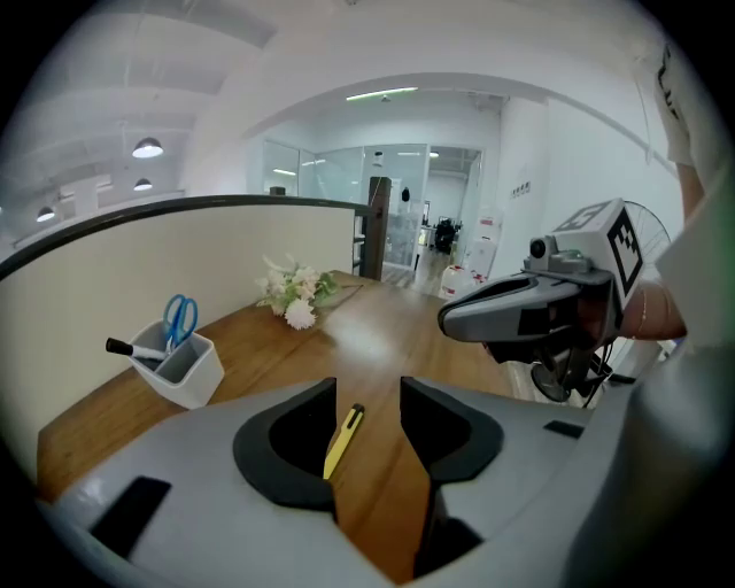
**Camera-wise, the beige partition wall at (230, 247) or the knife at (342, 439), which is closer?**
The knife is the nearer one.

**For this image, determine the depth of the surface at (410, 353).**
About 30.6 centimetres.

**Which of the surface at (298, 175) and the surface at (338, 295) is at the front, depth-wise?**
The surface at (338, 295) is nearer.

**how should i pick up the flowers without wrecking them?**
gently, by the stems

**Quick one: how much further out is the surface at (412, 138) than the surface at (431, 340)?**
202.5 centimetres behind.

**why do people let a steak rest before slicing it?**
resting helps the meat hold onto its juices when you cut it.

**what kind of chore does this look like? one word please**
tidying

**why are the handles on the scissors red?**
they're not red, they're blue

